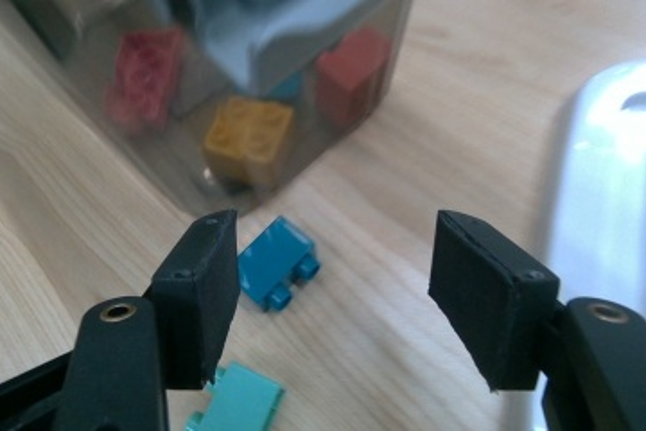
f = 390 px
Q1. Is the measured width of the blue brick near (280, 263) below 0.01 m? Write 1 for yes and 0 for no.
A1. 0

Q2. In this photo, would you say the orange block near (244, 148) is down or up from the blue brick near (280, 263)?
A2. up

